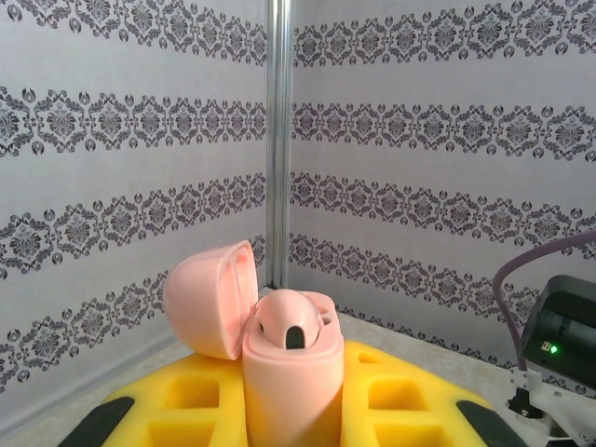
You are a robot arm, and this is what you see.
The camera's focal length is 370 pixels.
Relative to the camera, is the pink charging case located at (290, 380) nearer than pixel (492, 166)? Yes
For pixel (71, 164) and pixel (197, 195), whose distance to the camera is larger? pixel (197, 195)
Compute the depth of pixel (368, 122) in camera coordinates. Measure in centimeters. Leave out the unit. 64.1
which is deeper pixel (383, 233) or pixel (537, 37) pixel (383, 233)
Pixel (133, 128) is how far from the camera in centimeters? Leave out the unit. 50.0
